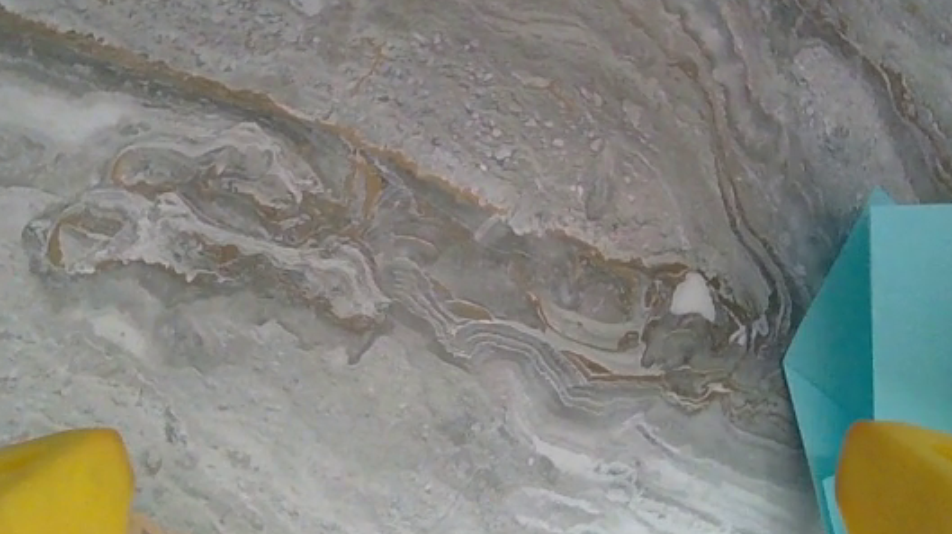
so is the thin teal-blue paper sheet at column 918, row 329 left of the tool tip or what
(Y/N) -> N
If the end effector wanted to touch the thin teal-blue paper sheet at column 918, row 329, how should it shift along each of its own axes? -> 0.160 m to the right, 0.080 m down, 0.142 m forward
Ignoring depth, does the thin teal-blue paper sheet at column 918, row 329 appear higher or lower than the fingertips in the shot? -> higher
